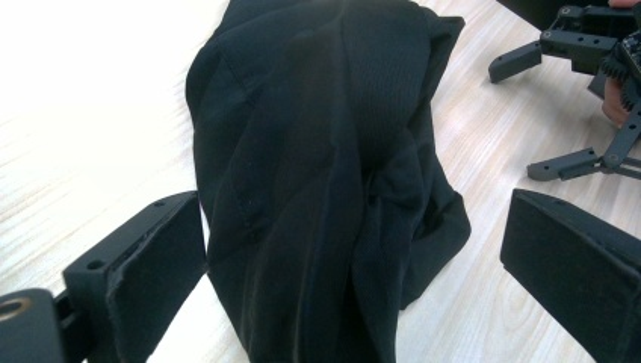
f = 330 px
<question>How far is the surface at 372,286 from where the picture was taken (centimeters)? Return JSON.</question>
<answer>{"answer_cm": 11.2}</answer>
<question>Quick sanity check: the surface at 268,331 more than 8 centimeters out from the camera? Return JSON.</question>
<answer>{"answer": true}</answer>
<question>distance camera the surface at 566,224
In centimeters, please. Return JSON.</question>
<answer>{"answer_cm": 7.1}</answer>
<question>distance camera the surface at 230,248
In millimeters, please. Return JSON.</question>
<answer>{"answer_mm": 140}</answer>
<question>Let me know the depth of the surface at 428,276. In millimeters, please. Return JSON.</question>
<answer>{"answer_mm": 176}</answer>
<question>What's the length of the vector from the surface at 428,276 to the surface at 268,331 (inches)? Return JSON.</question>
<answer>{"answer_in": 4.0}</answer>
